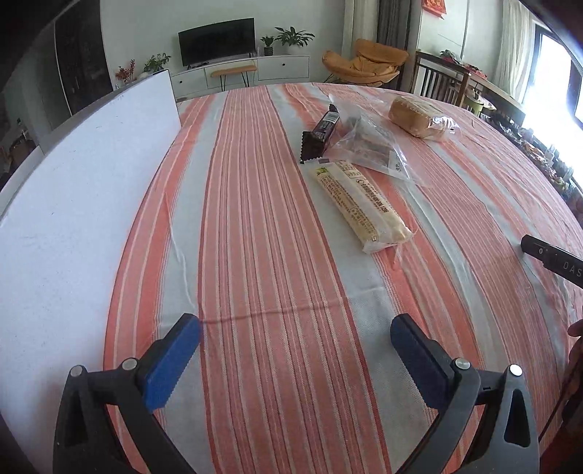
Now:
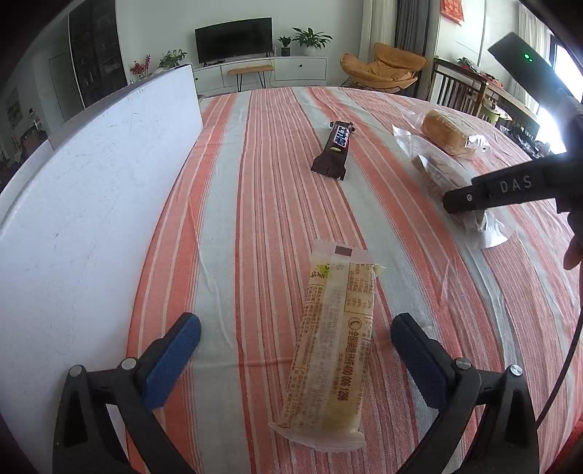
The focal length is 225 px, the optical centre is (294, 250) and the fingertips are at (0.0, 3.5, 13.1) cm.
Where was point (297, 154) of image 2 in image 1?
[262, 146]
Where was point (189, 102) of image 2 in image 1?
[167, 105]
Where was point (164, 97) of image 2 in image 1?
[143, 102]
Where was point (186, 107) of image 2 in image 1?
[164, 110]
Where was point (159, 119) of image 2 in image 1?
[139, 121]
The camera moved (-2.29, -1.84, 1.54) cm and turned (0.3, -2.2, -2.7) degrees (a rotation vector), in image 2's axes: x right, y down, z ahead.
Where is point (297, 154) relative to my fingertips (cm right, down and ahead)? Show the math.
Match in image 1: (262, 146)
Lens distortion: too large to triangulate
Depth ~ 21.1 cm
Right of the camera ~ 0.3 cm
Down from the camera ~ -9.6 cm
From the fingertips = (right, down, depth) - fingertips = (0.3, -9.6, 21.1) - (0.0, 3.5, 13.1) = (0.3, -13.1, 8.0) cm
Is that point where the fingertips would close? no
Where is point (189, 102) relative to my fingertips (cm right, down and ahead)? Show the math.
Match in image 1: (167, 105)
Lens distortion: too large to triangulate
Depth ~ 20.2 cm
Right of the camera ~ -12.4 cm
Down from the camera ~ -17.5 cm
From the fingertips = (right, down, depth) - fingertips = (-12.4, -17.5, 20.2) - (0.0, 3.5, 13.1) = (-12.4, -21.0, 7.1) cm
Is that point where the fingertips would close? no
